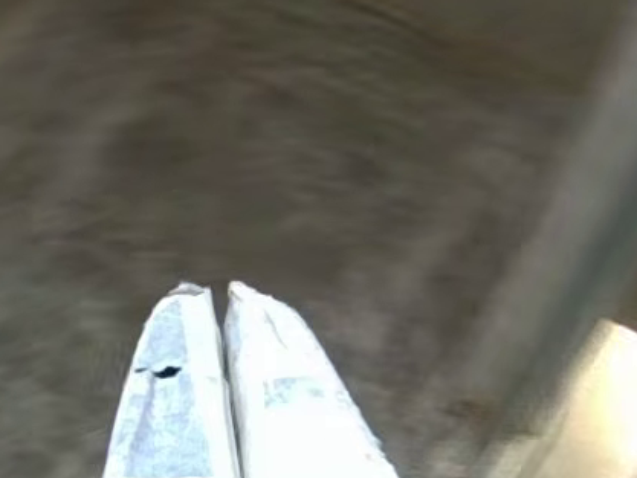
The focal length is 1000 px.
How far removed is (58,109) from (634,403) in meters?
0.747

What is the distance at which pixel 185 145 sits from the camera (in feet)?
4.050

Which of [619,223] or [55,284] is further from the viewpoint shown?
[55,284]

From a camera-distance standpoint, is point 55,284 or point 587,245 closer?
point 587,245

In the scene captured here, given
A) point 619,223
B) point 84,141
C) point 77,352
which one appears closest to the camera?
point 619,223

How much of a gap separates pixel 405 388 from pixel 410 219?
227 mm

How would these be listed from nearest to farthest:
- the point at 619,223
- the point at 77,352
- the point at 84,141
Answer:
the point at 619,223 < the point at 77,352 < the point at 84,141

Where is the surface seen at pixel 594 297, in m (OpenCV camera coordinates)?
(0.217, 0.049, 0.856)

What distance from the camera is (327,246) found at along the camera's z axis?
3.841 ft

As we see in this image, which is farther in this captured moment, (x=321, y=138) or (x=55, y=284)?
(x=321, y=138)

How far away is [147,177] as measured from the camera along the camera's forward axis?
3.914 feet

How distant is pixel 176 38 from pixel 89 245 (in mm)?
362

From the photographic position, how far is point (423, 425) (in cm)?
104.9

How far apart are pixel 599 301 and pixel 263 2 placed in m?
0.736

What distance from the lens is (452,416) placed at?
1046 millimetres

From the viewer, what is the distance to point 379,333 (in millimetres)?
1109

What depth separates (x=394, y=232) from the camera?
119.9cm

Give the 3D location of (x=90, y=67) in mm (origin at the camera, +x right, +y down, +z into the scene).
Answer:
(-296, -222, 1294)

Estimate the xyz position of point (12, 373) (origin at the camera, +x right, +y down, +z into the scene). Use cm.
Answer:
(-31.6, 13.7, 99.5)

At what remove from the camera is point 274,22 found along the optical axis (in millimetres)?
1399

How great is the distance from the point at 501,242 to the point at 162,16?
54.1 cm

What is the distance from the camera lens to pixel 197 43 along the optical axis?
135.1 cm

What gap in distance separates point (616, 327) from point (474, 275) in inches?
9.39
